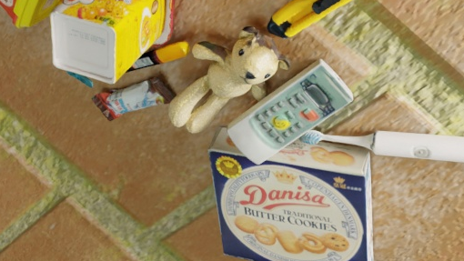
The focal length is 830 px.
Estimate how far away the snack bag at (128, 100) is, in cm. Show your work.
Edges: (97, 108), (170, 85)
Physical size ≈ 9.3 cm
Apparent size = √((170 − 97)² + (108 − 85)²) = 77 px
Distance from the camera = focal length × physical size ÷ apparent size = 830 × 9.3 ÷ 77 = 100.2 cm
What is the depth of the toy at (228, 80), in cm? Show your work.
Edges: (169, 119), (284, 57)
Physical size ≈ 14.3 cm
Apparent size = √((284 − 169)² + (119 − 57)²) = 131 px
Distance from the camera = focal length × physical size ÷ apparent size = 830 × 14.3 ÷ 131 = 90.6 cm
